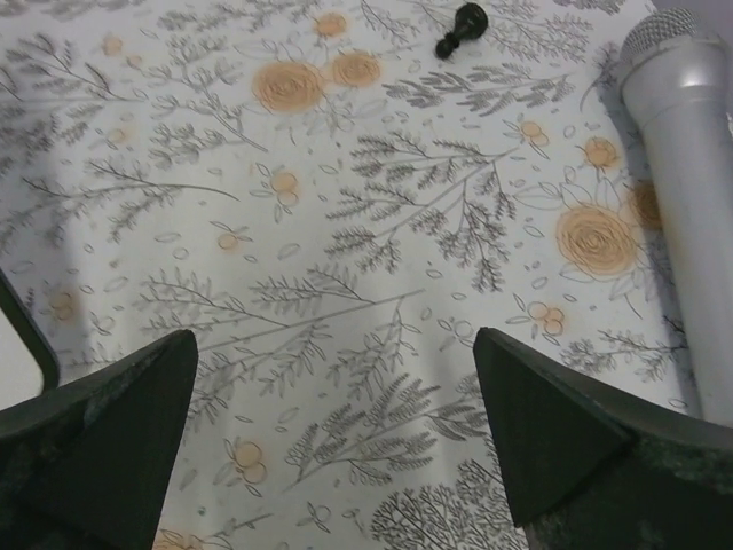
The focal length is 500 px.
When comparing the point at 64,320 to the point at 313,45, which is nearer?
the point at 64,320

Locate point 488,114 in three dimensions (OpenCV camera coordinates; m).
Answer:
(0.067, -0.089, 0.280)

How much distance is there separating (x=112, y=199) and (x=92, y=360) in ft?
0.265

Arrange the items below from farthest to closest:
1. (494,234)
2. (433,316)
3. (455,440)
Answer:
(494,234) > (433,316) > (455,440)

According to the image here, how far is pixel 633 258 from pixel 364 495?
0.170 meters

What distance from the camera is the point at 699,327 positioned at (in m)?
0.217

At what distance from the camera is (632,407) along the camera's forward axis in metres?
0.085

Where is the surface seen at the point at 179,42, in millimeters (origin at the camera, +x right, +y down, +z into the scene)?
(-110, -136, 285)

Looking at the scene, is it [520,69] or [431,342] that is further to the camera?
[520,69]

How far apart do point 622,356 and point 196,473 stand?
18.8 cm

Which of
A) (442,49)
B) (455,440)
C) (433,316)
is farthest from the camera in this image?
(442,49)

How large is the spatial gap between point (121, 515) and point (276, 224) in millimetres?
161

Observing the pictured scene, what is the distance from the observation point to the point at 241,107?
268 mm

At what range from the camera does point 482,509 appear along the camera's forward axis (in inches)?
7.58

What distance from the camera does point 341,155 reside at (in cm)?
25.9

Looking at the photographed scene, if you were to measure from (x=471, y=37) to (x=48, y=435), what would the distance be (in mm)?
300

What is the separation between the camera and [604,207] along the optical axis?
0.259 metres

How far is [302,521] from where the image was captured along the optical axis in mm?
185

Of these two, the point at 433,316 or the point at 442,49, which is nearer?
the point at 433,316

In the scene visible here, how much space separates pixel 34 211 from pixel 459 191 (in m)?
0.210

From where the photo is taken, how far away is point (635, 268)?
0.245 m

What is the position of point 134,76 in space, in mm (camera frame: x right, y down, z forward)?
(-131, -112, 271)

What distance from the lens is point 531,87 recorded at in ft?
0.956
